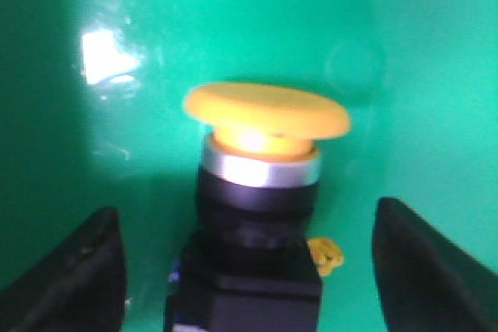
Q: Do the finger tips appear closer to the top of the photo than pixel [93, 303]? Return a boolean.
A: true
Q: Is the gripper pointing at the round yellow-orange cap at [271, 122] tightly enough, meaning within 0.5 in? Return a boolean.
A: false
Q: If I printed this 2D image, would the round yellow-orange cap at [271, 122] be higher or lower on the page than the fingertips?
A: higher
